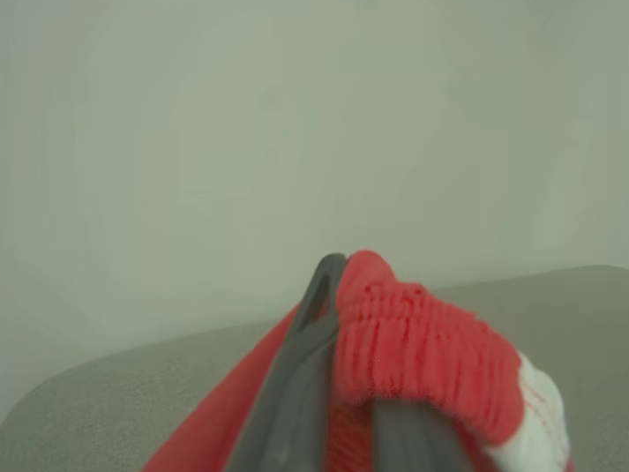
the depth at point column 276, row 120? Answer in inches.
about 18.8 inches

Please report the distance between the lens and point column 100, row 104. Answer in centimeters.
about 41.4 centimeters

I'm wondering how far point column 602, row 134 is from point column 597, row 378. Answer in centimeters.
about 43.9 centimeters

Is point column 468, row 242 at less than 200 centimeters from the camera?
yes

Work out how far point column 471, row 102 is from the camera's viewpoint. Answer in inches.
about 22.0 inches

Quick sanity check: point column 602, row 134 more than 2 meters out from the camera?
no

